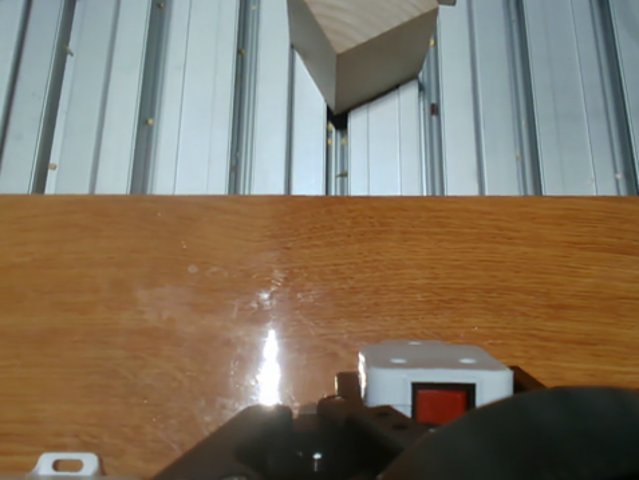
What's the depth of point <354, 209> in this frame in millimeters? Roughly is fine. 277mm.
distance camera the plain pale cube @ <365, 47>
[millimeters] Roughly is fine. 253mm.
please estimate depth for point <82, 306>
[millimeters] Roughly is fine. 263mm.
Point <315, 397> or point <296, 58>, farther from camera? Point <296, 58>.
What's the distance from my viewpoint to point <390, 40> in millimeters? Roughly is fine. 258mm.
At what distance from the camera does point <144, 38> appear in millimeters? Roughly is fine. 308mm.
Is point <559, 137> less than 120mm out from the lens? No.
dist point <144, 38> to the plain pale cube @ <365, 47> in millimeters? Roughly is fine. 122mm.
